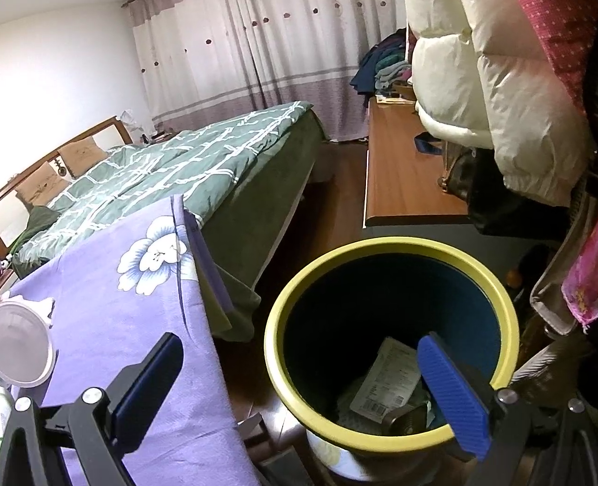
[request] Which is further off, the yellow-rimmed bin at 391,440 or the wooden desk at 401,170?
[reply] wooden desk
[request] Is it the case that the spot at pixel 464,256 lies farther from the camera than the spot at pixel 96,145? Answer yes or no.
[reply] no
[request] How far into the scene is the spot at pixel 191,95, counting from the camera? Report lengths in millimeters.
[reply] 2830
